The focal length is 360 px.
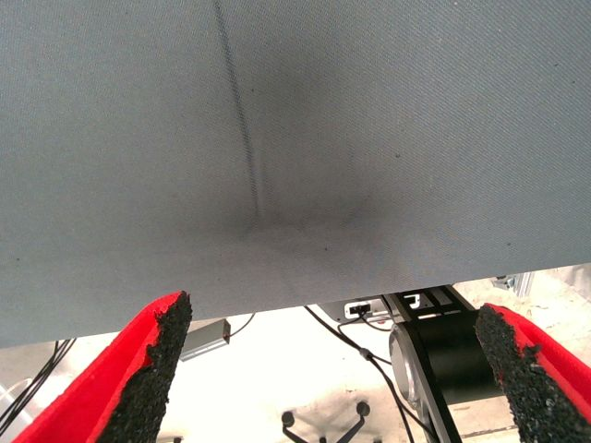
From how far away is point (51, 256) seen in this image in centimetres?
18.5

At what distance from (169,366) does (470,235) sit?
0.588 ft

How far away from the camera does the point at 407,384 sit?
0.502 meters

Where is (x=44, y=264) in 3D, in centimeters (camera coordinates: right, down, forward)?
(-13.5, 2.1, 18.7)

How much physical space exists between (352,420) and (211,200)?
192.3 cm

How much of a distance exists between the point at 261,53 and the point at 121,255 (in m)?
0.124

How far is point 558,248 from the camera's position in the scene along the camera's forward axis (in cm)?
21.7

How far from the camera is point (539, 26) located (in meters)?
0.150

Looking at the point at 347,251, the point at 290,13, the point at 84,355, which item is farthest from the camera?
the point at 84,355

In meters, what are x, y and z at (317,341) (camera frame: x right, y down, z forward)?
(0.063, 0.474, 1.468)

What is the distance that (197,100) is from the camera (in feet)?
0.497

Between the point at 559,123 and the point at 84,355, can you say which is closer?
the point at 559,123

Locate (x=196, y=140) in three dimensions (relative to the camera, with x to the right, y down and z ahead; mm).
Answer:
(-47, -38, 161)

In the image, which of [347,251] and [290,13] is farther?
[347,251]

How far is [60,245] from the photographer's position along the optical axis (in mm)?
182

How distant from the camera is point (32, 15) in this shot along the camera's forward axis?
0.131 m

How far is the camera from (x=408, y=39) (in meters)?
0.148

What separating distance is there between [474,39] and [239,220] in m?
0.134

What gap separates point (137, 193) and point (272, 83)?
3.25 inches

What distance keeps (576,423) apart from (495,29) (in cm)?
14.9

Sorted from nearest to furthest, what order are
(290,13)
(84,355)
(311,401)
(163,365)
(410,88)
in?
(163,365)
(290,13)
(410,88)
(84,355)
(311,401)

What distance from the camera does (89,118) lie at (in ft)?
0.496

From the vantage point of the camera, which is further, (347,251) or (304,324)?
(304,324)
